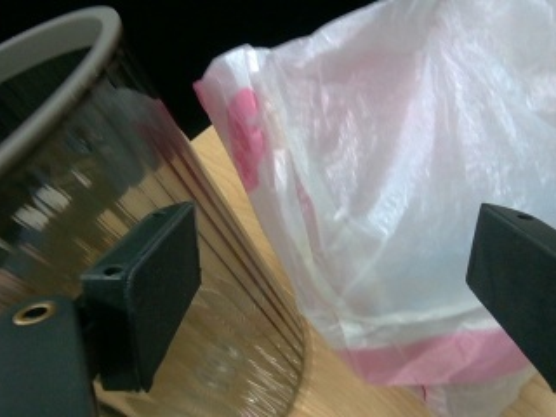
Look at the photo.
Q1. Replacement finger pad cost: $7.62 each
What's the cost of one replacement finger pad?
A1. $7.62

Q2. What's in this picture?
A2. A white and pink plastic bag next to a clear ribbed container with a grey rim on a wood-look surface, with dark gripper parts at the edges.

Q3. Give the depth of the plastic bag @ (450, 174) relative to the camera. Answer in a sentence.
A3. The distance from the camera to the plastic bag @ (450, 174) comes out to 181 mm.

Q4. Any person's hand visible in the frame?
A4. No, none visible.

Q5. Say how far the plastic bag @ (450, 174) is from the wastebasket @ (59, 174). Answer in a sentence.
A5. The 3D distance between the plastic bag @ (450, 174) and the wastebasket @ (59, 174) comes to 166 mm.

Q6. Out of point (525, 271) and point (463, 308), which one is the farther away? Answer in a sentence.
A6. Depth comparison of point (525, 271) and point (463, 308): the farther is point (463, 308).

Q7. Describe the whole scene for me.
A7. A see-through ribbed container with a grey rim is on the left, and a crinkled white plastic bag with pink markings is on the right. Both are on a light wood-look surface against a dark background. Black gripper fingers come in from both sides.

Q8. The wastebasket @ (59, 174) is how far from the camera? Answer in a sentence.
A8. In camera coordinates, the wastebasket @ (59, 174) has a depth of 130 mm.

